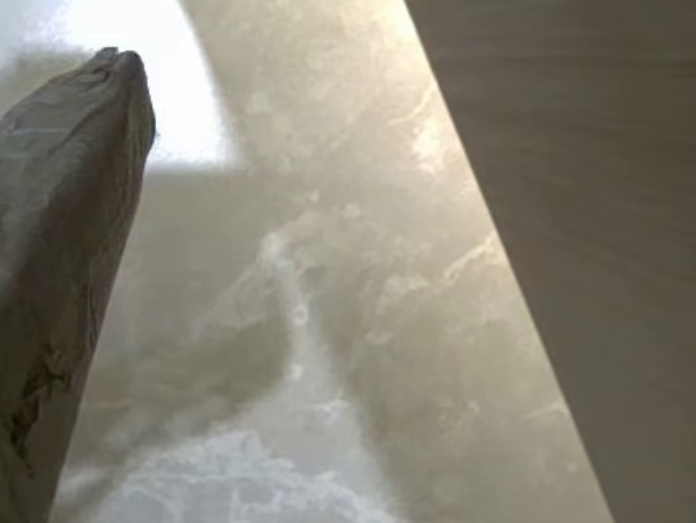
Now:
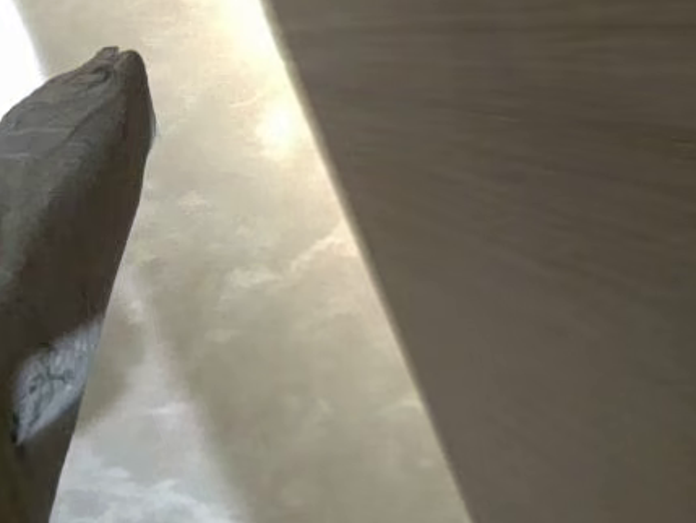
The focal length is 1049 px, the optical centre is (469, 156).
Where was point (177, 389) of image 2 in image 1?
[338, 387]
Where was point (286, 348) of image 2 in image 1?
[439, 351]
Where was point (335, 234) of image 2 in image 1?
[486, 244]
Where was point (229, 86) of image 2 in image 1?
[387, 104]
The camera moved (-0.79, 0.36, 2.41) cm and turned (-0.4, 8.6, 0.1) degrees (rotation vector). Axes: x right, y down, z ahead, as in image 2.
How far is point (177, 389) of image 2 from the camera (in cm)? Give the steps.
In image 1: (338, 387)
Lens distortion: small
Corrected for the turn = (338, 387) rotated by (0.4, -8.6, -0.1) degrees = (175, 387)
Shift in x = 175 − 177 = -2 px, too small to triangulate
Depth ≈ 57.0 cm
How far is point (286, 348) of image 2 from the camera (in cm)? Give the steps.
In image 1: (439, 351)
Lens distortion: small
Corrected for the turn = (439, 351) rotated by (0.4, -8.6, -0.1) degrees = (280, 347)
Shift in x = 280 − 286 = -6 px, too small to triangulate
Depth ≈ 59.7 cm
